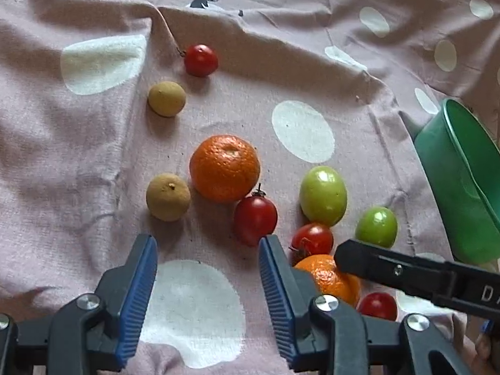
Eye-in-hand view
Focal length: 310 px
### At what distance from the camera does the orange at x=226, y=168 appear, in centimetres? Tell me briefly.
From the viewpoint of this photo, the orange at x=226, y=168 is 17.9 cm away.

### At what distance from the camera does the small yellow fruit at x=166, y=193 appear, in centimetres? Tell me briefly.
From the viewpoint of this photo, the small yellow fruit at x=166, y=193 is 17.0 cm away.

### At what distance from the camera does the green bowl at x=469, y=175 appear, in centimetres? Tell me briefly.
From the viewpoint of this photo, the green bowl at x=469, y=175 is 20.7 cm away.

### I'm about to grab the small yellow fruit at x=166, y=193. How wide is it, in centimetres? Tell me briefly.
The width across the small yellow fruit at x=166, y=193 works out to 2.5 cm.

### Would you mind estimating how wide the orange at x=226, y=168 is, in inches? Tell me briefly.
For the orange at x=226, y=168, the width is 1.6 in.

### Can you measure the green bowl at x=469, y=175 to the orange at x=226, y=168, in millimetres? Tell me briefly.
The distance of the green bowl at x=469, y=175 from the orange at x=226, y=168 is about 222 mm.

